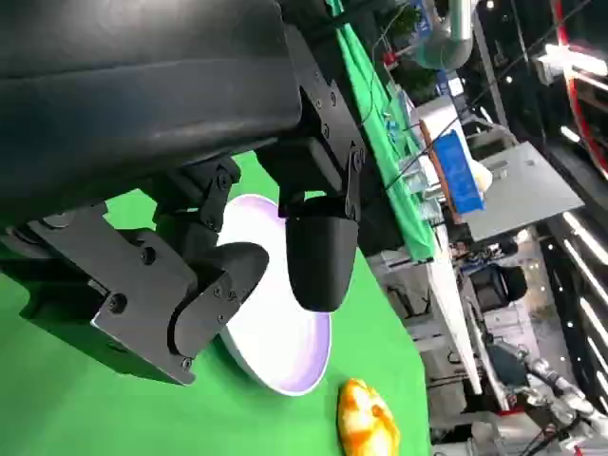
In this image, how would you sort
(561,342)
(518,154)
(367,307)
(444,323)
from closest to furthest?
(367,307) < (444,323) < (518,154) < (561,342)

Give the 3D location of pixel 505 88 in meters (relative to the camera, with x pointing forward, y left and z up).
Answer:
(5.216, -2.766, 1.987)

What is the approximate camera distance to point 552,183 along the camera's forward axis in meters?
1.319

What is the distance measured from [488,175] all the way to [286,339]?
37.53 inches

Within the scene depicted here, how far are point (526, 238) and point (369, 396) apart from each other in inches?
203.98

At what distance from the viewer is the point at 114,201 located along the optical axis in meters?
0.252

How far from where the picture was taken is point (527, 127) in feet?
17.477

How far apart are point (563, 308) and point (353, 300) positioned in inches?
189.45

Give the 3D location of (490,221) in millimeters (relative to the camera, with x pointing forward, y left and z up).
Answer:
(1329, -647, 27)

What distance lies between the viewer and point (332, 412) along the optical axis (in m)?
0.420

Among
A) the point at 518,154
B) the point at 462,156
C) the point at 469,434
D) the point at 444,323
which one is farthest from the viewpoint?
the point at 469,434

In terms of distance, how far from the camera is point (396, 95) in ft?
4.665

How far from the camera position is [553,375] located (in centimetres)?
205.3

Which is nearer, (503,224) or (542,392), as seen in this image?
(503,224)

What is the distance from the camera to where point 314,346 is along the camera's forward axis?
40.5cm

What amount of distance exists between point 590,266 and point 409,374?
4.755 m

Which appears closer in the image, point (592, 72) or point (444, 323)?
point (444, 323)

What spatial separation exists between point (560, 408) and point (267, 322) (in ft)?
7.729

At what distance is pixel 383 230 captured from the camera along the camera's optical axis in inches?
40.39

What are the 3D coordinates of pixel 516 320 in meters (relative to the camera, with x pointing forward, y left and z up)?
(4.378, -2.441, -1.080)

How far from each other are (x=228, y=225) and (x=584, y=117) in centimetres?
620.7

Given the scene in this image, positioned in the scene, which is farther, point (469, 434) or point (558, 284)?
point (558, 284)

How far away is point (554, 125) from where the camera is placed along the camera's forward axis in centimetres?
519.1
